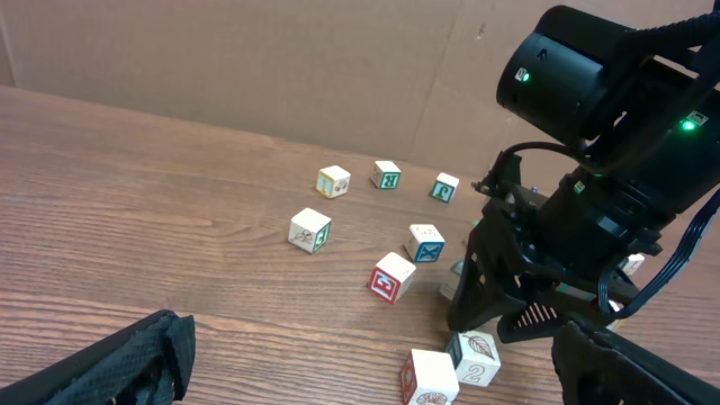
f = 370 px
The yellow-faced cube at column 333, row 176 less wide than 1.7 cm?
no

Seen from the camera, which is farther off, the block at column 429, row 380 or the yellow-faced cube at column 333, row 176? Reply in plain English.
It would be the yellow-faced cube.

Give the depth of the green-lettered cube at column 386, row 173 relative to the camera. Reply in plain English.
About 51.3 cm from the camera.

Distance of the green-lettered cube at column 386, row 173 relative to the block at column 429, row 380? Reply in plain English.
My estimate is 31.3 cm.

